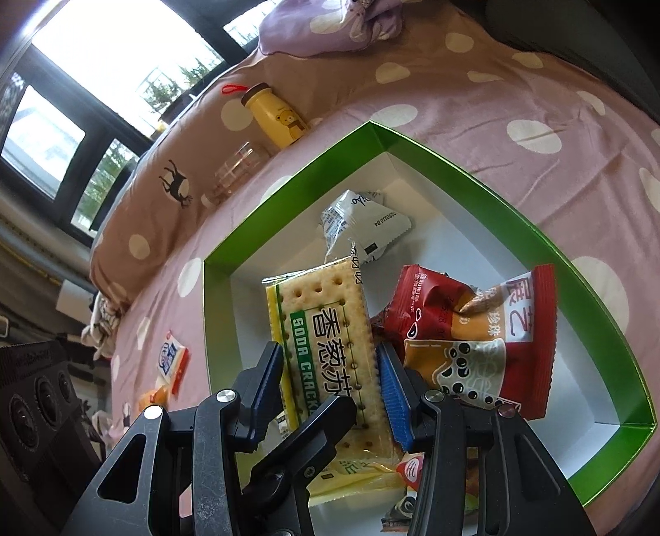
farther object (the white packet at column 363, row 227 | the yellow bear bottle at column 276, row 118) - the yellow bear bottle
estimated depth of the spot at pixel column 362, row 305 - 11.5 cm
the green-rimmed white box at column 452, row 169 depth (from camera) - 12.2 cm
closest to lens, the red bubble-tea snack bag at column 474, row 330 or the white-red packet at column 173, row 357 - the red bubble-tea snack bag
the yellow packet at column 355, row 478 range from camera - 12.1 cm
